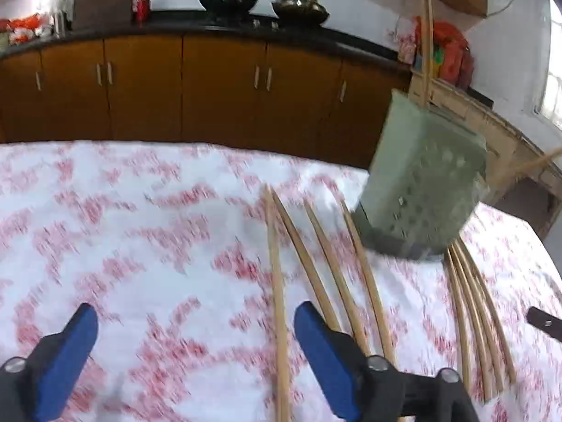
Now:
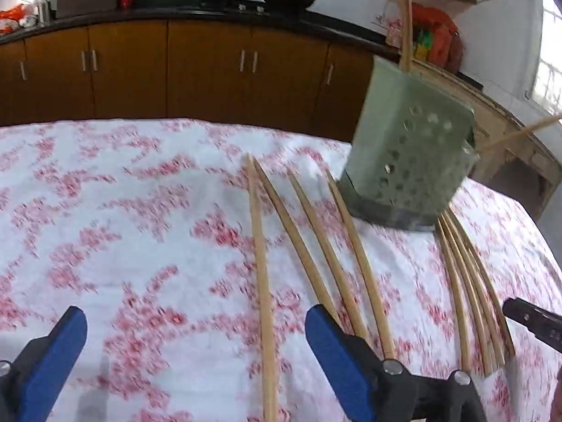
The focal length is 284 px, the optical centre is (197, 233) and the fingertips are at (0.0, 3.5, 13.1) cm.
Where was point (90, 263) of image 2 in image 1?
[114, 293]
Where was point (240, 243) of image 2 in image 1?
[259, 277]
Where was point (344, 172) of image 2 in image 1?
[359, 203]
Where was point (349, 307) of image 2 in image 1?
[359, 340]
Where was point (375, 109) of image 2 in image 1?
[391, 145]
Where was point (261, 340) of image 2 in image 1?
[277, 371]
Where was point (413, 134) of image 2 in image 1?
[428, 169]
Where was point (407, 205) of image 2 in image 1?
[419, 239]
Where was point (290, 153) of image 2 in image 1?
[306, 182]
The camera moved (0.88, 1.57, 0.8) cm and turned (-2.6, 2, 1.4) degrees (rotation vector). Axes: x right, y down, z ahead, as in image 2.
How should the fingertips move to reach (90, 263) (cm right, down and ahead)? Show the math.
Match in image 1: (114, 293)
Lens distortion: too large to triangulate
Depth: about 19.0 cm
Right of the camera: about -7.5 cm
Down from the camera: about 2.1 cm
From the fingertips = (right, down, depth) - fingertips = (-7.5, 2.1, 19.0) - (0.0, 3.5, 13.1) = (-7.5, -1.4, 5.9) cm
Between the fingers? no
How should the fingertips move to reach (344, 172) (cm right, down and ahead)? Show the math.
Match in image 1: (359, 203)
Lens distortion: too large to triangulate
Depth: about 25.9 cm
Right of the camera: about 15.1 cm
Down from the camera: about -6.2 cm
From the fingertips = (right, down, depth) - fingertips = (15.1, -6.2, 25.9) - (0.0, 3.5, 13.1) = (15.1, -9.7, 12.8) cm
Between the fingers? no
